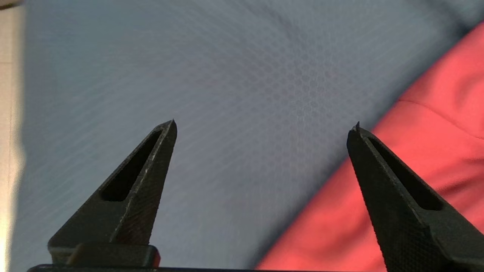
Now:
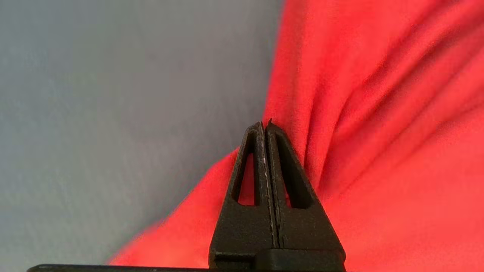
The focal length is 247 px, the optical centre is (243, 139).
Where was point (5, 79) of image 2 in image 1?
[181, 138]
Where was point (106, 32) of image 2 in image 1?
[269, 125]
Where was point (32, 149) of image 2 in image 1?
[181, 191]
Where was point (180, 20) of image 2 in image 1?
[320, 131]
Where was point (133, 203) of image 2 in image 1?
[245, 245]
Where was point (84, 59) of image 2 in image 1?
[248, 138]
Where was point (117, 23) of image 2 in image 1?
[279, 122]
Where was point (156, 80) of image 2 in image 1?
[293, 163]
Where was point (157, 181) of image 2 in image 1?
[270, 232]
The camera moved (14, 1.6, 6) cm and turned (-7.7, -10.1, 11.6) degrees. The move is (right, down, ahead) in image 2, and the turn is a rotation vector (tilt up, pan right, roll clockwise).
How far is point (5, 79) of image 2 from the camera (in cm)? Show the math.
Match in image 1: (181, 138)
Lens distortion: small
With the camera's turn undone = (181, 138) rotated by (7.7, 10.1, -11.6) degrees = (223, 113)
Disparity in x = 223 - 5 = 218 px
Pixels from centre = 223 - 243 = -20 px
Depth = (focal length · move right - pixels from centre · move ahead) / disparity = (247 · 14 - (-20) · 6) / 218 = (3458 - (-120)) / 218 = 3578 / 218 = 16.4 cm
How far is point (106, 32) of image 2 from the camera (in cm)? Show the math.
Match in image 1: (269, 125)
Lens distortion: small
With the camera's turn undone = (269, 125) rotated by (7.7, 10.1, -11.6) degrees = (308, 80)
Disparity in x = 308 - 106 = 202 px
Pixels from centre = 308 - 243 = 65 px
Depth = (focal length · move right - pixels from centre · move ahead) / disparity = (247 · 14 - 65 · 6) / 202 = (3458 - 390) / 202 = 3068 / 202 = 15.2 cm
